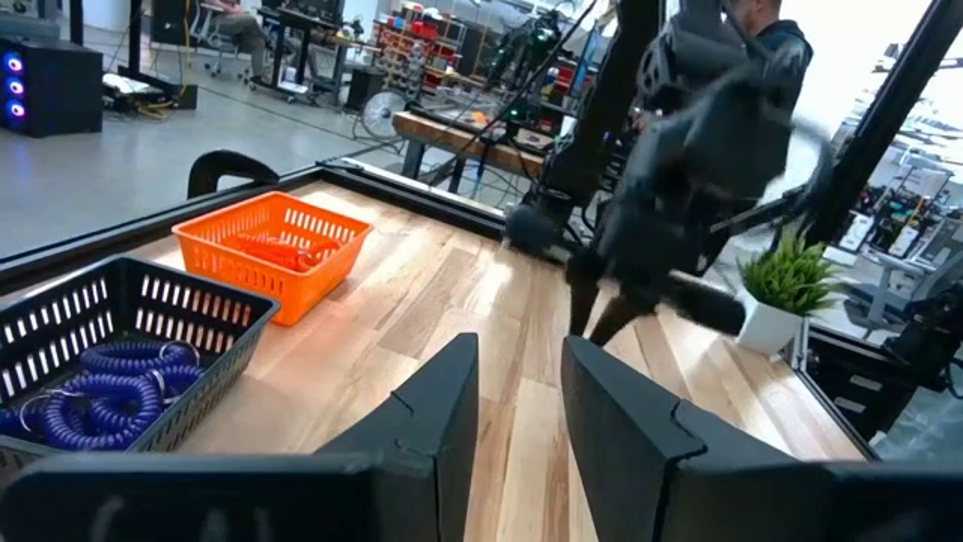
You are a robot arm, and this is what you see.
**how far do I still have to push forward to be even with the black basket at pixel (125, 298)
(Unit: cm) Just the number.**
20.5

**Align with the black basket at pixel (125, 298): left or right?**
left

